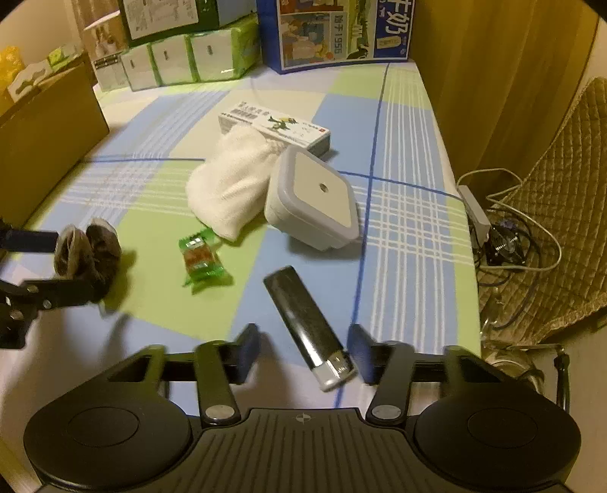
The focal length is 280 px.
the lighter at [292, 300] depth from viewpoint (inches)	7.0
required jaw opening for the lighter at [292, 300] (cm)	2.3
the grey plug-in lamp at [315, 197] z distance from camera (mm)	178
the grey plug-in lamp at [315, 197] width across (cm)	7.3
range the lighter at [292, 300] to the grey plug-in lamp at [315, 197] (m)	0.066
